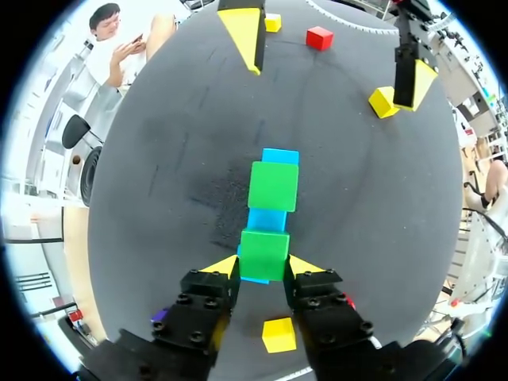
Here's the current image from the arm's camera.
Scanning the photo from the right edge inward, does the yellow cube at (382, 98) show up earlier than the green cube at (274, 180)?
Yes
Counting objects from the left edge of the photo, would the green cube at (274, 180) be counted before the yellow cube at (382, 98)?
Yes
